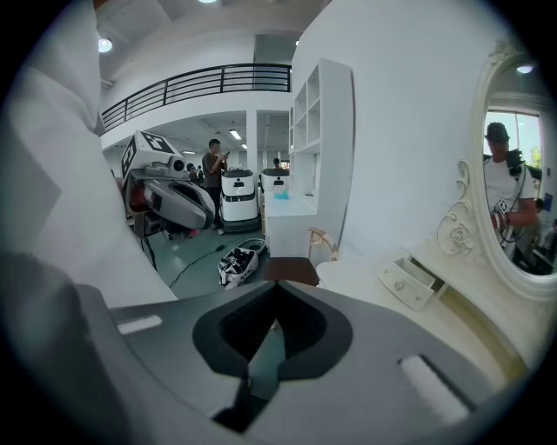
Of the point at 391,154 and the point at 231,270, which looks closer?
the point at 391,154

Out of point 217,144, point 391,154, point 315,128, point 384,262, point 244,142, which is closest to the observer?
point 384,262

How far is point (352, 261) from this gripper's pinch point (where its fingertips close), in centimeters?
49.2

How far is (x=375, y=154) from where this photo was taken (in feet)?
2.197

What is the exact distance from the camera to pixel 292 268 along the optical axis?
3.321 feet

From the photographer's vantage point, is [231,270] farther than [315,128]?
Yes

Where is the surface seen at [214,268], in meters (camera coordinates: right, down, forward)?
(-0.824, 0.639, 1.559)

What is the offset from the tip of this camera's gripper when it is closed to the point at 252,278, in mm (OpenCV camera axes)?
(-286, 636, 1349)

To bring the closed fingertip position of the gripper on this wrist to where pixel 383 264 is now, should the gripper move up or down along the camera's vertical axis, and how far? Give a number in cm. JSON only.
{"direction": "down", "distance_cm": 12.9}

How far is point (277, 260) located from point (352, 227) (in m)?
0.687

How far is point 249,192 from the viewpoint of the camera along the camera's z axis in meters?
2.341

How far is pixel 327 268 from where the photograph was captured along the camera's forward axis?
17.60 inches

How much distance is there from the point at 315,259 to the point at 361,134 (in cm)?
110.6

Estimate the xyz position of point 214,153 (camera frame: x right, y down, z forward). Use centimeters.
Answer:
(-115.0, -121.8, 210.8)

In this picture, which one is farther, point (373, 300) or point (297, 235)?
point (297, 235)

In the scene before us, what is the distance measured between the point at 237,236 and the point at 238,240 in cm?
13.8

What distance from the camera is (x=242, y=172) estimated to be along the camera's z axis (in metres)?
2.206

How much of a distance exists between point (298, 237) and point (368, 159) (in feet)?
2.571

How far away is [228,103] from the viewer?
91.98 inches

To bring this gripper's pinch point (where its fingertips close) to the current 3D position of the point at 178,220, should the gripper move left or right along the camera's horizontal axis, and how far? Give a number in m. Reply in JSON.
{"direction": "left", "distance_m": 0.118}

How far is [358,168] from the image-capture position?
86.3 centimetres

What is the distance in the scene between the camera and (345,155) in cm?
87.5

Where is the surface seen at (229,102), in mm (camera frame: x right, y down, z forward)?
(-1118, -2734, 2321)

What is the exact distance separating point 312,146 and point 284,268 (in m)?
1.063

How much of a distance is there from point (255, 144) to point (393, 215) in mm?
3001

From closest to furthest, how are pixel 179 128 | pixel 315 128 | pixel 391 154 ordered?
pixel 391 154, pixel 315 128, pixel 179 128

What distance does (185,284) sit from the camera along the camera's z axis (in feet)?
4.185
